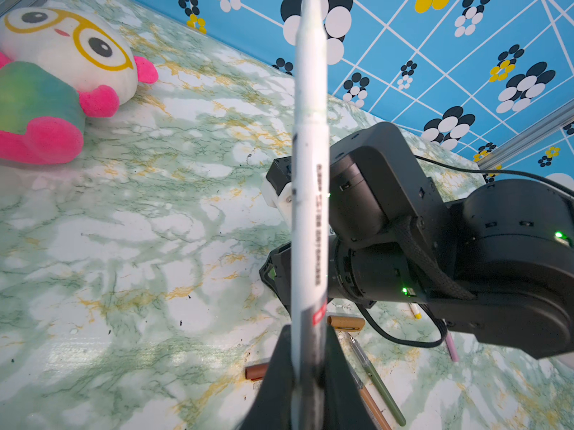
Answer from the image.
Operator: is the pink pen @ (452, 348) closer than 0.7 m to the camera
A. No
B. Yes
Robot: B.
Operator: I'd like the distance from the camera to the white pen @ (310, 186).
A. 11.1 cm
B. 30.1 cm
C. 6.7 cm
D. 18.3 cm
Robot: C.
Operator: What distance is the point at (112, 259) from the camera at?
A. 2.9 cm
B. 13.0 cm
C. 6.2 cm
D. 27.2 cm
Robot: D.
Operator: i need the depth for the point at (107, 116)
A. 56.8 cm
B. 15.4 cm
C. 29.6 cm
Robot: C.
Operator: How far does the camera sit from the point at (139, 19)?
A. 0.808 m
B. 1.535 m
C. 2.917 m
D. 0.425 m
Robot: D.
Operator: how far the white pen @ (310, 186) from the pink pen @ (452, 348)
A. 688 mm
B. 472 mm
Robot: B.
